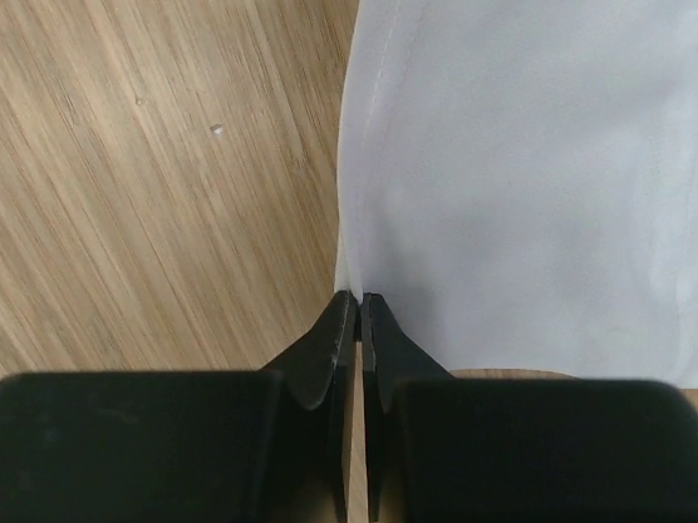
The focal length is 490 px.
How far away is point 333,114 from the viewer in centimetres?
13.4

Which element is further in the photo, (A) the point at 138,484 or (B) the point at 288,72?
(B) the point at 288,72

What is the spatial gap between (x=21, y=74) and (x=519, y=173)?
135mm

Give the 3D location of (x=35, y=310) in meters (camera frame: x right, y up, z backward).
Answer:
(-0.091, -0.014, -0.145)

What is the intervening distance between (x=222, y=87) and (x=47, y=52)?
0.043 metres

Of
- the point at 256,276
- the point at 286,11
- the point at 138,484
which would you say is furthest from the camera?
the point at 256,276

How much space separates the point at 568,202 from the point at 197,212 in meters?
0.110

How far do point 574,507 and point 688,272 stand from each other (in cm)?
16.8

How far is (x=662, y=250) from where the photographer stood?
15.7 centimetres

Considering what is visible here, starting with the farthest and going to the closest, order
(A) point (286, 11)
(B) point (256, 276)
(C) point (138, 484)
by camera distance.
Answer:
(B) point (256, 276), (A) point (286, 11), (C) point (138, 484)

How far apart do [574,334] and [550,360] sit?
1.2 centimetres

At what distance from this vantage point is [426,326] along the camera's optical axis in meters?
0.160

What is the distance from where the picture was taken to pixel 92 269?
5.61 inches

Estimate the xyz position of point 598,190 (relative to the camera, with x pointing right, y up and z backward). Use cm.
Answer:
(7.6, 2.2, -14.7)

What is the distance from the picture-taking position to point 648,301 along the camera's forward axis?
163 millimetres

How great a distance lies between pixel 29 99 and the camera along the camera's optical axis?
12.5cm

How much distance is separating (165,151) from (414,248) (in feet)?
0.250

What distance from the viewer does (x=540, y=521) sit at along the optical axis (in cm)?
2.9

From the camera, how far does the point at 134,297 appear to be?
147 millimetres

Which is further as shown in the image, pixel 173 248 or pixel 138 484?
pixel 173 248

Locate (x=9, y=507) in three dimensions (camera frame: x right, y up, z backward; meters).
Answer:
(-0.020, -0.015, -0.030)

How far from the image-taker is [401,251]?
14.9 cm
